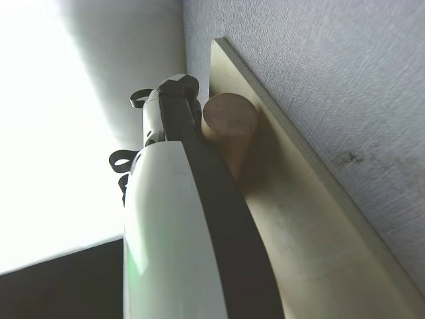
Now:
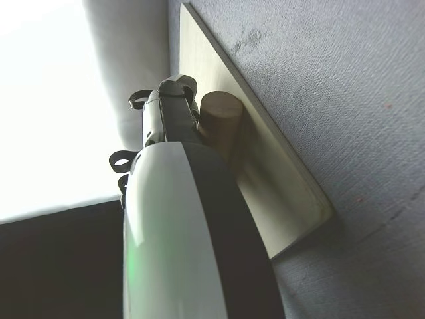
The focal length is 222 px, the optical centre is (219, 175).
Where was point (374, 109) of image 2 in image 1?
out of view
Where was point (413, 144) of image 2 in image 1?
out of view
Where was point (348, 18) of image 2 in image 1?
out of view
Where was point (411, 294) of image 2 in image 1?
out of view
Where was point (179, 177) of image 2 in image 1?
moved
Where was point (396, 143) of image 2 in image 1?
out of view
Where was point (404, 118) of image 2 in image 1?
out of view
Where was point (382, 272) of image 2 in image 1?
out of view
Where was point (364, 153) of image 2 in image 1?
out of view
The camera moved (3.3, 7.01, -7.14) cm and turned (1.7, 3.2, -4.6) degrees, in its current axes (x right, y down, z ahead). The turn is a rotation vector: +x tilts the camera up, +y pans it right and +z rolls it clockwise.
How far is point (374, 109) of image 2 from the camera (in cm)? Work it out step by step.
Same point in image 1: out of view, so can't triangulate
Depth by eye: about 6.8 cm
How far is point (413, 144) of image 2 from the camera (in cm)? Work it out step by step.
Same point in image 1: out of view, so can't triangulate
Depth by eye: about 6.0 cm
